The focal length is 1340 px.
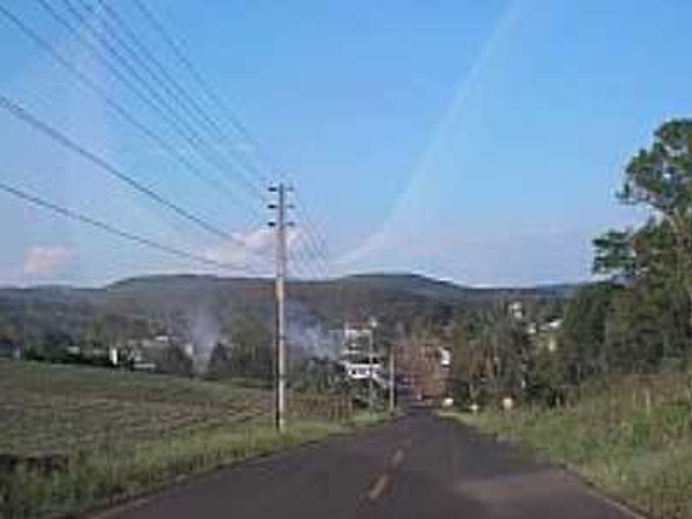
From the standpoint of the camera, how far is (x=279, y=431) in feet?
187

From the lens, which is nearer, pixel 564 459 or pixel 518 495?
pixel 518 495

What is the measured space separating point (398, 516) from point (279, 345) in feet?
141

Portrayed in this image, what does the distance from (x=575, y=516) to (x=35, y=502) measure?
793 cm

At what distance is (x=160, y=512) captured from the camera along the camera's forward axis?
63.3ft

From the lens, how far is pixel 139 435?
52.4 meters

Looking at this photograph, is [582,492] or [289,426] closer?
[582,492]

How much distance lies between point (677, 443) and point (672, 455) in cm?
460

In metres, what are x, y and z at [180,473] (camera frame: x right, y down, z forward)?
(-3.72, 4.81, 30.33)

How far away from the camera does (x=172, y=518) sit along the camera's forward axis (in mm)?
18357

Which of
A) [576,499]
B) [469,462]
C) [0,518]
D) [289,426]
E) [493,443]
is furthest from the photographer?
[289,426]

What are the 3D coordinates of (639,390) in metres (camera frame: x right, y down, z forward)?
(13.32, 5.94, 60.77)

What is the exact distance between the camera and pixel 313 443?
55327 mm

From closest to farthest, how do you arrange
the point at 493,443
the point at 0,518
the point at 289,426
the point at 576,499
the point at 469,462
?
the point at 0,518
the point at 576,499
the point at 469,462
the point at 493,443
the point at 289,426

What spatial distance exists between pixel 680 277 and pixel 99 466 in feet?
168

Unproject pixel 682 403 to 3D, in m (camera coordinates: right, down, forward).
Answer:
(9.15, 3.93, 36.33)

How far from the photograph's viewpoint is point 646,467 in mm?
23835

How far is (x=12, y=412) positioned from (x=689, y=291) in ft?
120

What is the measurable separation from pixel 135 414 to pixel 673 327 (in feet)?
102

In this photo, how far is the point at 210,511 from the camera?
64.6ft

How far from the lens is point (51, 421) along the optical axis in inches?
2208

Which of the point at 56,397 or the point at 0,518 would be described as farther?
the point at 56,397

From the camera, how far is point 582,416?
162 feet
